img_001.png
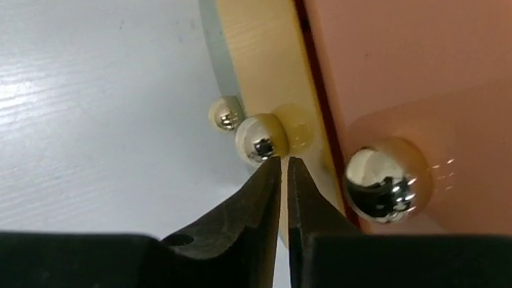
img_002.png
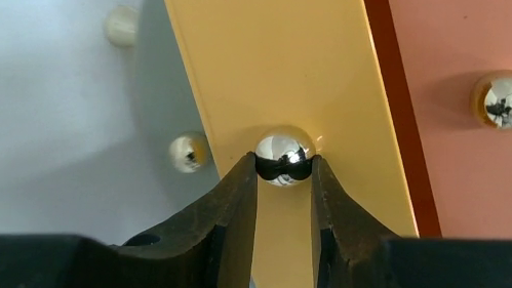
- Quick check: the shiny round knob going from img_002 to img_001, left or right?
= right
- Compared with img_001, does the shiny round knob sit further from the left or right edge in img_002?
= right
